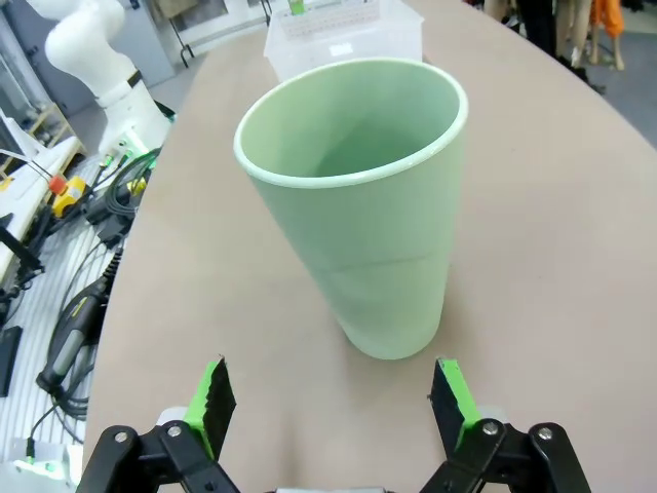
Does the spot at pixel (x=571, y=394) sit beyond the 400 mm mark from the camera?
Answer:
No
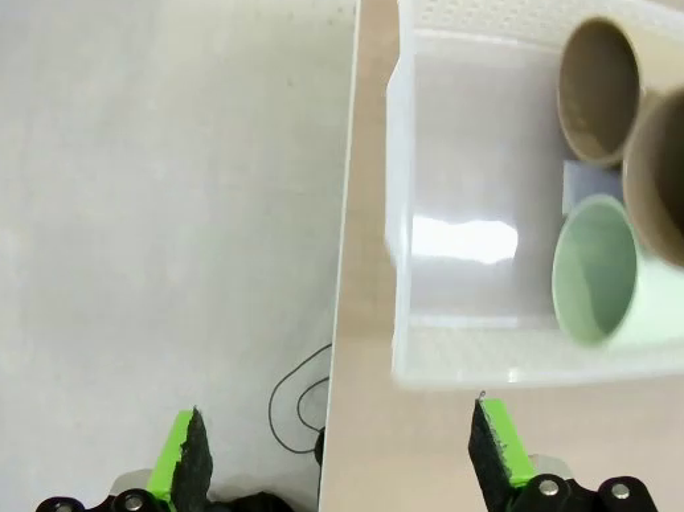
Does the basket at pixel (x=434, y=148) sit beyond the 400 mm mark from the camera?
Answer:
No
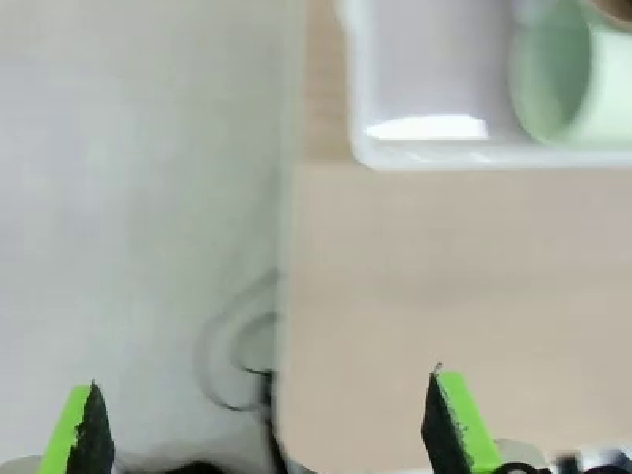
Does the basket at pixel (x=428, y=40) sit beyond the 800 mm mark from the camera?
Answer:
No
